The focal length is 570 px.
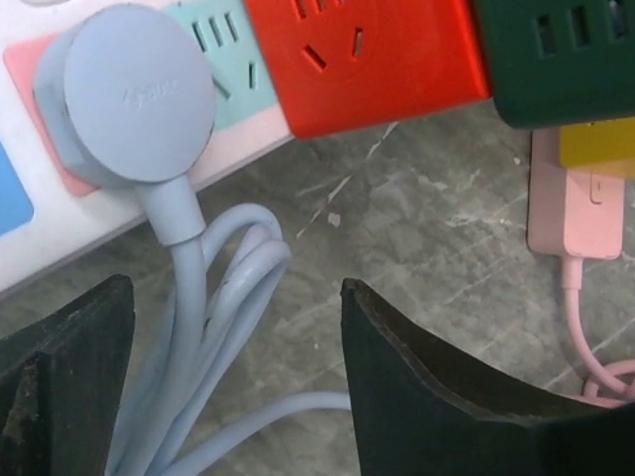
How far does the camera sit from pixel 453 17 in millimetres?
125

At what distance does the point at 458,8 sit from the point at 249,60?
0.059m

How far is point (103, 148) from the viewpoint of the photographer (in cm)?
10.6

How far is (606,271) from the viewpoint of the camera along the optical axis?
36.3 centimetres

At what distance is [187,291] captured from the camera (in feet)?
0.425

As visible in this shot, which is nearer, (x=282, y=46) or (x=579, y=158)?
(x=282, y=46)

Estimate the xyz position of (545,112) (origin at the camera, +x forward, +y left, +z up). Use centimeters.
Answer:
(12.6, -4.9, 2.7)

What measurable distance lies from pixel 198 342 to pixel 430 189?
0.633 feet

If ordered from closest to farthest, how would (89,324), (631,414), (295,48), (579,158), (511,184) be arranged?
1. (631,414)
2. (89,324)
3. (295,48)
4. (579,158)
5. (511,184)

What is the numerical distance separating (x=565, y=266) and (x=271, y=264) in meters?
0.233

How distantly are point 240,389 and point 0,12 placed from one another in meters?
0.189

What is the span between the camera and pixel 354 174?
11.04 inches

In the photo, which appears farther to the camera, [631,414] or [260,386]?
[260,386]

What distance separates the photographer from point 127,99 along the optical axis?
110 millimetres

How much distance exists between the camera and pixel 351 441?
0.918 feet

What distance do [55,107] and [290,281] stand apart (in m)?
0.171

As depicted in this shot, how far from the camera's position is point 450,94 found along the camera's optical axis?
0.442 ft

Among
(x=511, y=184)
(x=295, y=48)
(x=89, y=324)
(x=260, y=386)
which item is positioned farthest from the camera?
(x=511, y=184)

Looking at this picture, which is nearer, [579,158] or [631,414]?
[631,414]

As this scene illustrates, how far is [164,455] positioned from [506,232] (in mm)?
230

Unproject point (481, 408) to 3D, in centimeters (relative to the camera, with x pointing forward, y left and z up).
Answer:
(6.9, -1.9, -2.0)

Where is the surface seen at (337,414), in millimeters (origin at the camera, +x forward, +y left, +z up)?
(276, -8, -84)

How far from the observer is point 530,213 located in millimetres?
332
